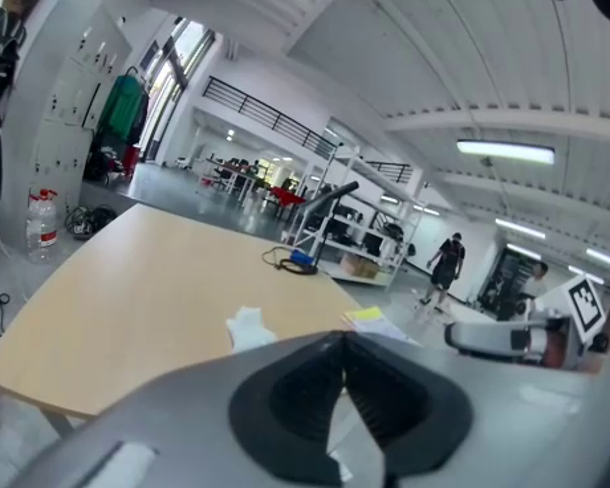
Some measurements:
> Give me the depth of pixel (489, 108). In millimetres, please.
Around 1267mm
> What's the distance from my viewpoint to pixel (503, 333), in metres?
Around 0.115m
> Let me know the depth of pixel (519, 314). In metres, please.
Around 1.113m
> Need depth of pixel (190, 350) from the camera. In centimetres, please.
Around 31.8cm
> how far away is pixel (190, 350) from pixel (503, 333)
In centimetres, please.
Around 43.9cm
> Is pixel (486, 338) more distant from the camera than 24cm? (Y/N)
N
